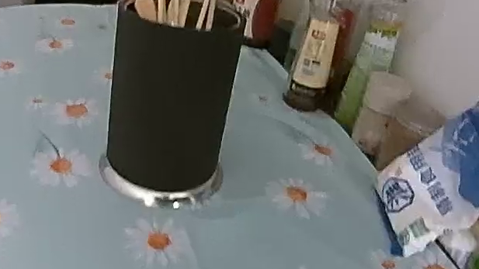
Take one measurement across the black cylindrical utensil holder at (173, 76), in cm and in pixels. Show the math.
True span ≈ 10.0 cm
Edges: (111, 89), (230, 100)
Apparent span = √((230 − 111)² + (100 − 89)²) = 120 px
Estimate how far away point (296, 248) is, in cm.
41.1
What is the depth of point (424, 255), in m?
0.429
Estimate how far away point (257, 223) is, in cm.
42.8
